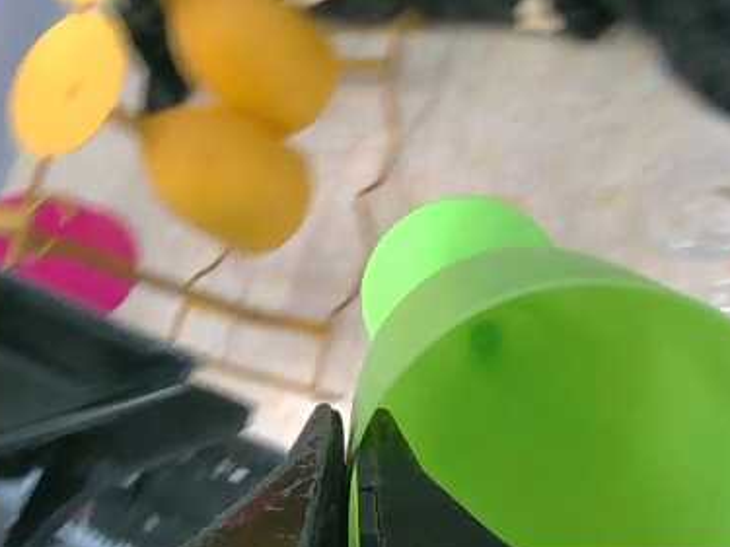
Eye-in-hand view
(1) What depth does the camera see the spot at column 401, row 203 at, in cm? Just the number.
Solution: 66.7
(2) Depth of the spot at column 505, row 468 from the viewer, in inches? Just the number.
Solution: 7.4
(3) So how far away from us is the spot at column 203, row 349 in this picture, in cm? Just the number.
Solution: 72.2
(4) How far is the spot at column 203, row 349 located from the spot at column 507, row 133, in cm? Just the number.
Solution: 34.0
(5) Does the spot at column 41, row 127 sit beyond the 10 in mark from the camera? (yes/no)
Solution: yes
